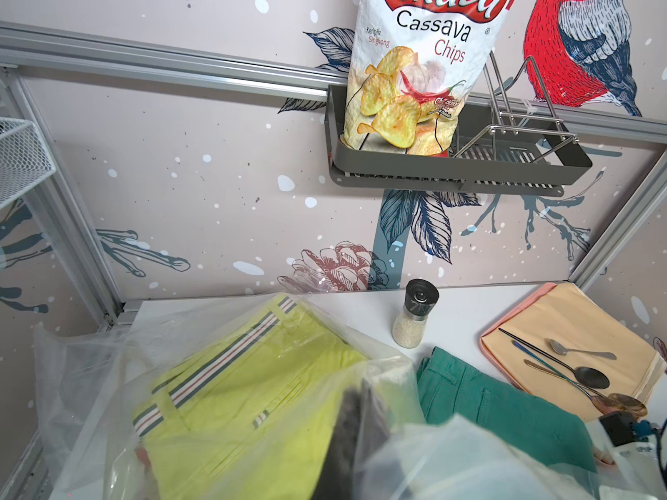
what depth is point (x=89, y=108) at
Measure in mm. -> Around 431 mm.
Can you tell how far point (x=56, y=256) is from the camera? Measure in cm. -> Looks like 50.9 cm.
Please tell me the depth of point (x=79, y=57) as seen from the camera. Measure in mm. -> Estimated at 362 mm.
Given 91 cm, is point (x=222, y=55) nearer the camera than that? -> Yes.
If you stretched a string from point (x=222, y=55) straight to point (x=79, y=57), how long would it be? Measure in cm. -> Roughly 16.1 cm.
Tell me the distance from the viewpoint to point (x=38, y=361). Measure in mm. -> The depth is 480 mm.
